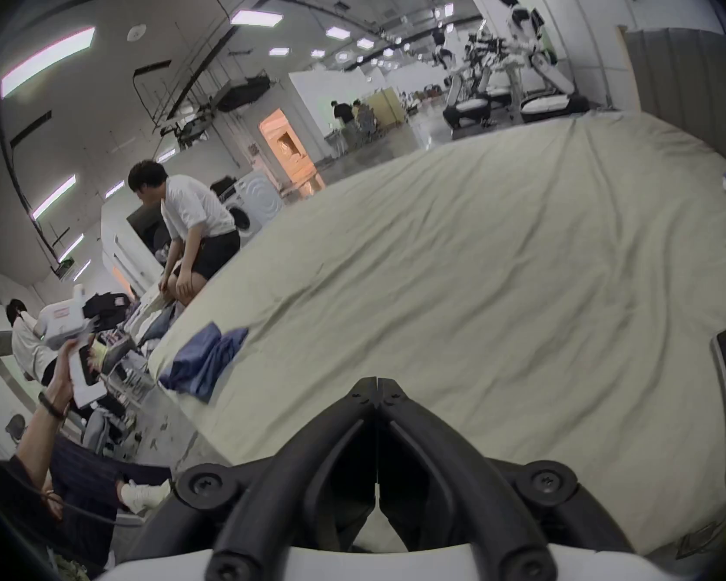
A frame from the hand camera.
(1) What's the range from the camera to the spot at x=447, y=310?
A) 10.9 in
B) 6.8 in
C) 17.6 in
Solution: A
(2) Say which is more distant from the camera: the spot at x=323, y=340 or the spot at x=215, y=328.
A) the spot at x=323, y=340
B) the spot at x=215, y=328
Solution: B
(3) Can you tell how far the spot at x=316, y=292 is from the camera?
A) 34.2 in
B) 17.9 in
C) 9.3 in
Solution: B
